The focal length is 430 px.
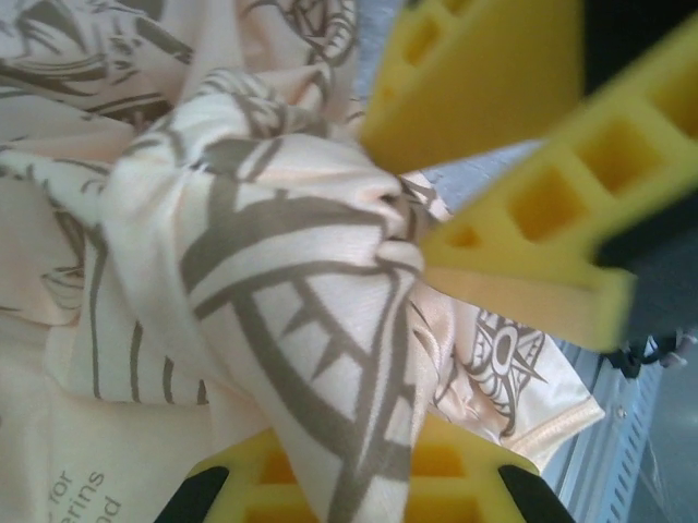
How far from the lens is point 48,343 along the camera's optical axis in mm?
115

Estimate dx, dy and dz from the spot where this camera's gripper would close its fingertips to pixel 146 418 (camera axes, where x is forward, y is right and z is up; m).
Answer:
(0.026, -0.059, -0.009)

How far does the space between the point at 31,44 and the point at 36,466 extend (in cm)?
11.3

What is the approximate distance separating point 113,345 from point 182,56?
9.6 centimetres

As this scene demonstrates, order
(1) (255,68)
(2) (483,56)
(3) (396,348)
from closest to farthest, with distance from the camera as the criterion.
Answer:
(3) (396,348) → (2) (483,56) → (1) (255,68)

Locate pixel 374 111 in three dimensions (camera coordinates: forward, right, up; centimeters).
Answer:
(10.0, 0.5, 3.5)

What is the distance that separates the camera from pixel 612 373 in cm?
32.2

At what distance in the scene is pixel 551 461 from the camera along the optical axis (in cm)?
26.1

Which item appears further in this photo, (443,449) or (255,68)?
(255,68)

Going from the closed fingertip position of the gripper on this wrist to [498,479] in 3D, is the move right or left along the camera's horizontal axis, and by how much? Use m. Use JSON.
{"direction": "right", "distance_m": 0.019}

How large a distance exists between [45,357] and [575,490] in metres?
0.30

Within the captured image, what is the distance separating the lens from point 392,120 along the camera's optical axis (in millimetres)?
97

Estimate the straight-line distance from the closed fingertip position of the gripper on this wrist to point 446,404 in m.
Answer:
0.12

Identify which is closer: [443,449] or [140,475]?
[443,449]

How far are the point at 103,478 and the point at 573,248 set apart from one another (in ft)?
0.42

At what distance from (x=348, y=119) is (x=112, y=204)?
0.367ft

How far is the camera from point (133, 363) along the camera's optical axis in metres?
0.11

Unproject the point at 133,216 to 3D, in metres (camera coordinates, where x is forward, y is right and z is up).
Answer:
(0.070, -0.036, 0.008)

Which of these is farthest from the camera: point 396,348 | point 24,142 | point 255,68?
point 255,68

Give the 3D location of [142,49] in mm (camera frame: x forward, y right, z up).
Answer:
(134, -67, 67)

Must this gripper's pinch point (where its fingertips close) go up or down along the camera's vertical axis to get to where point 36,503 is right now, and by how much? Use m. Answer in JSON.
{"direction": "down", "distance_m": 0.027}

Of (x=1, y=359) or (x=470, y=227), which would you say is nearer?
(x=470, y=227)

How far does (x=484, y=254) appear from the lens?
2.73 inches

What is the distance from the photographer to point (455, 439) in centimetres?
7.1

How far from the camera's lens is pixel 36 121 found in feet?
0.38

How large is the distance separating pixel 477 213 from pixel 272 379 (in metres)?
0.04

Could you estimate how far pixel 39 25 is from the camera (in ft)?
0.39
